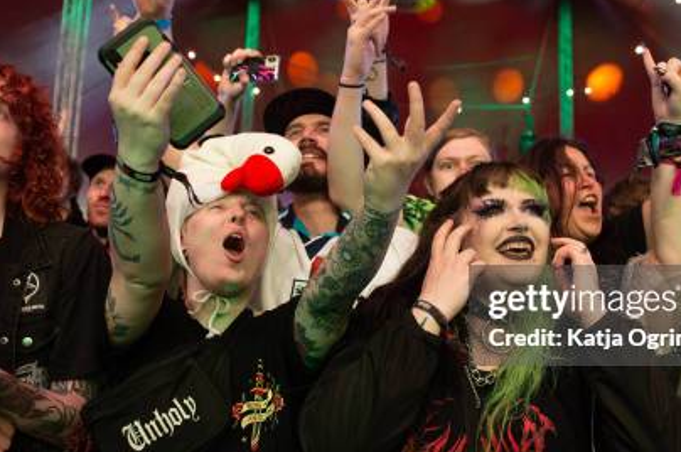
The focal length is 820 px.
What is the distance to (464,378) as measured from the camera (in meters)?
1.60

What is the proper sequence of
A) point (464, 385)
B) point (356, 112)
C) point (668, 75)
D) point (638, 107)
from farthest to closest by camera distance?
point (638, 107), point (356, 112), point (668, 75), point (464, 385)

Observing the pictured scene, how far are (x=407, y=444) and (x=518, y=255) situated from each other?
0.49 metres

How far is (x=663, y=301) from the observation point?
1728mm

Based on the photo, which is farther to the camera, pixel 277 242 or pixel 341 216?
pixel 341 216

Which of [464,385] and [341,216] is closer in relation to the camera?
[464,385]

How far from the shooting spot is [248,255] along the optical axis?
1940mm

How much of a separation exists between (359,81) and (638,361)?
124 centimetres

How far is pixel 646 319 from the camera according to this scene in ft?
5.36

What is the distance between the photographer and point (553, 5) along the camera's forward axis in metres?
9.27

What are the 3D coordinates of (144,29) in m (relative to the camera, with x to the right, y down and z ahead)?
(-0.37, -0.38, 1.57)

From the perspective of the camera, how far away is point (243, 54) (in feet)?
8.73

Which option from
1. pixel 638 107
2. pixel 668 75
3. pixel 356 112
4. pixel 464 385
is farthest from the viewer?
pixel 638 107

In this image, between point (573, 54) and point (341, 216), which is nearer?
point (341, 216)

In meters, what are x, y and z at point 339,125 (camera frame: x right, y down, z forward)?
(0.00, -0.30, 2.47)

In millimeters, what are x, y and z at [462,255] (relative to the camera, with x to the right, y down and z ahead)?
(241, 58, 1605)

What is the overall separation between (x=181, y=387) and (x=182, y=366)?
42 millimetres

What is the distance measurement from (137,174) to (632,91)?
27.0 ft

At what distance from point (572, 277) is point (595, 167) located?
3.62 ft

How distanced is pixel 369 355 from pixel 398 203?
0.29 metres

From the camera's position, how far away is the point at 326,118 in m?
2.92

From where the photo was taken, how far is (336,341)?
1.62 metres

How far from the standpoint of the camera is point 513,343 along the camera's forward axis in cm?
162
